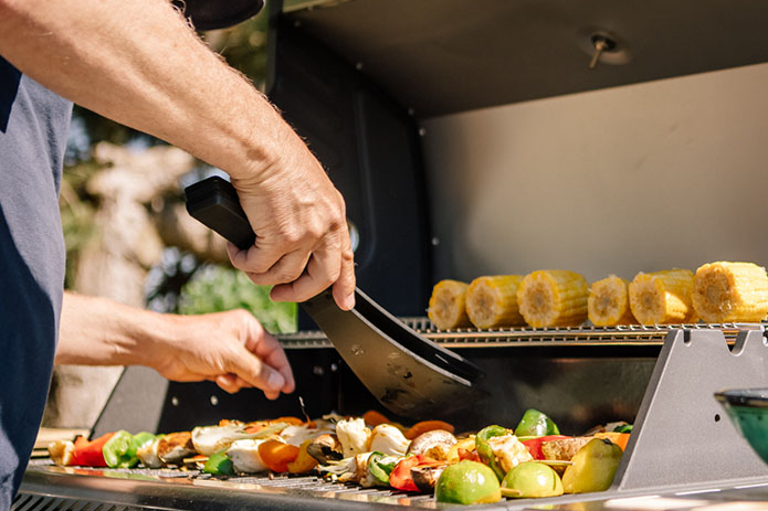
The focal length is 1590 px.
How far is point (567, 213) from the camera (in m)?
1.847
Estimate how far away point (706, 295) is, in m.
1.542
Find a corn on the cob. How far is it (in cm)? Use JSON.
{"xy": [733, 293], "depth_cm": 151.0}
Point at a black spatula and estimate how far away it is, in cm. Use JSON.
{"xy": [359, 328], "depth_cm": 145.5}
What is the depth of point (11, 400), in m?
1.169
